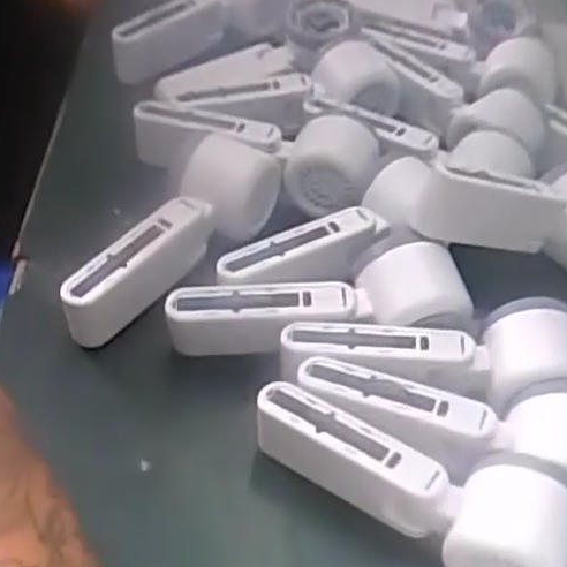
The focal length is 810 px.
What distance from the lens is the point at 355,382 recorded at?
406 millimetres

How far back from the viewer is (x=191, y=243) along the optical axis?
476 mm

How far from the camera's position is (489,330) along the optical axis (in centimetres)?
43.0

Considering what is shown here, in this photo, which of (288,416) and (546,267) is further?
(546,267)

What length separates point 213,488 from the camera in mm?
406

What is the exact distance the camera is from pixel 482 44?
0.62 meters

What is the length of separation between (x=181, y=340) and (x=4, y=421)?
14.6 cm

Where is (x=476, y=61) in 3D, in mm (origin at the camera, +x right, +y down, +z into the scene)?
(145, -165, 616)

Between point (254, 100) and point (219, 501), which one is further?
point (254, 100)

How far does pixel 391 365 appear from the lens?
0.42m

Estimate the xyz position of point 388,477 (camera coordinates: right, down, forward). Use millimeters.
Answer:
(49, 90, 367)

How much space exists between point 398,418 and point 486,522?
68 millimetres

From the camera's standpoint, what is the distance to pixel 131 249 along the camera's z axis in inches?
18.32

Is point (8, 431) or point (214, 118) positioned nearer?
point (8, 431)

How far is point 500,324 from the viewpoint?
427 millimetres

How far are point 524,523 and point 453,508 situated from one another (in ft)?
0.11

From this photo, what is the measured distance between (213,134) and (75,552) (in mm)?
297

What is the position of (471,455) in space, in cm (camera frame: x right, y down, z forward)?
(9.3, 8.5, 38.7)

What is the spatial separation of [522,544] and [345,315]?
0.498 feet

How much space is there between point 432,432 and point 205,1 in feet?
1.19

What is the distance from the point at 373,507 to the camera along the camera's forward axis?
0.38 meters

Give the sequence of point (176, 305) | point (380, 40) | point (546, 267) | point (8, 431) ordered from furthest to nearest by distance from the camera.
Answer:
point (380, 40), point (546, 267), point (176, 305), point (8, 431)

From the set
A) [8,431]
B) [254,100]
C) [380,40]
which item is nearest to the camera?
[8,431]
